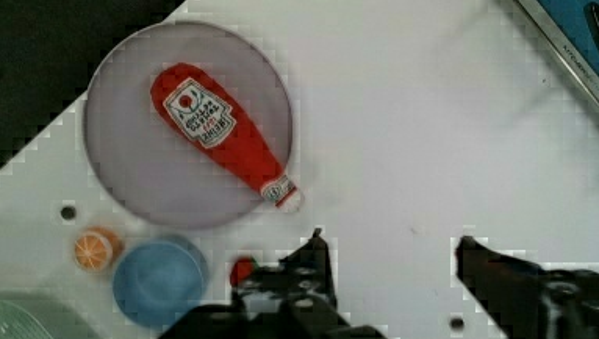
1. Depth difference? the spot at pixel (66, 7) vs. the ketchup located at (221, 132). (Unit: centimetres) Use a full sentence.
Along the optical axis, the spot at pixel (66, 7) lies beyond the ketchup located at (221, 132) by 70.2cm.
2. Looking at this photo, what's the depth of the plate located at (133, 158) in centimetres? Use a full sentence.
The distance from the camera to the plate located at (133, 158) is 57.0cm.
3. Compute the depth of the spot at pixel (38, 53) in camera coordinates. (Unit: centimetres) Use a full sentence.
The camera is separated from the spot at pixel (38, 53) by 124.4cm.
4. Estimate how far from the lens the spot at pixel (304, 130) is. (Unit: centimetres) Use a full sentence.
From the lens, the spot at pixel (304, 130) is about 57.9cm away.
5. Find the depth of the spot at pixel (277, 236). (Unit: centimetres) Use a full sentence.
The distance from the camera to the spot at pixel (277, 236) comes out to 58.1cm.
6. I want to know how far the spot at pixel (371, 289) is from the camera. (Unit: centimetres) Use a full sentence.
The distance from the camera to the spot at pixel (371, 289) is 58.0cm.
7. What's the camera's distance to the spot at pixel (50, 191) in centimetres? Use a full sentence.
The spot at pixel (50, 191) is at a depth of 57.4cm.
